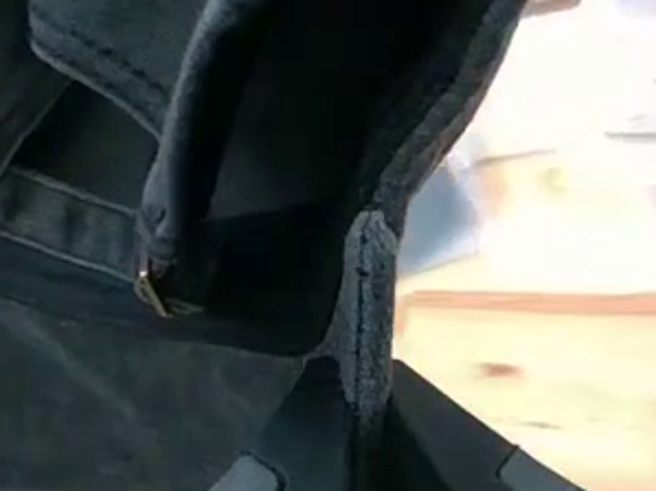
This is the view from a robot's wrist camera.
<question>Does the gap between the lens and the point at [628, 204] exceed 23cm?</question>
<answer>yep</answer>
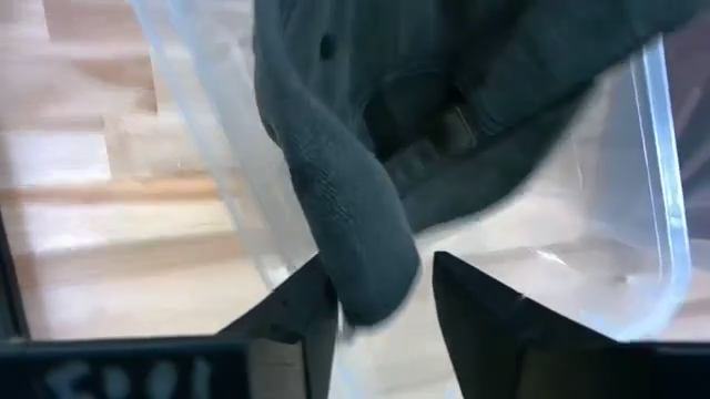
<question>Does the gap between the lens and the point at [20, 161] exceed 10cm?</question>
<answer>yep</answer>
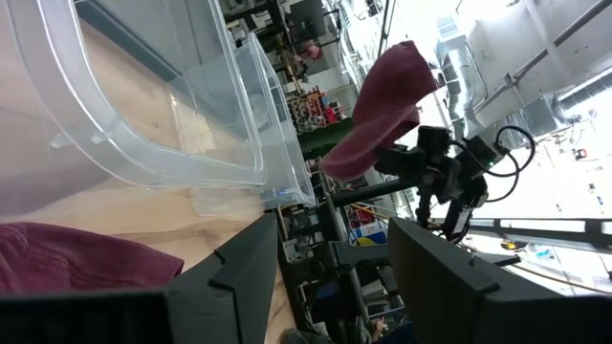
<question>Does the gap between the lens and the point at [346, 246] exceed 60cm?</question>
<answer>yep</answer>
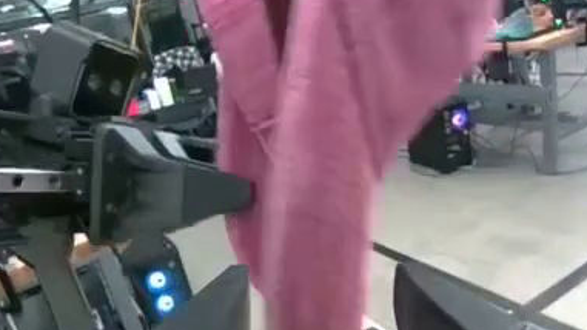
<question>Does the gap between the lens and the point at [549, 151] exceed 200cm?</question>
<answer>yep</answer>
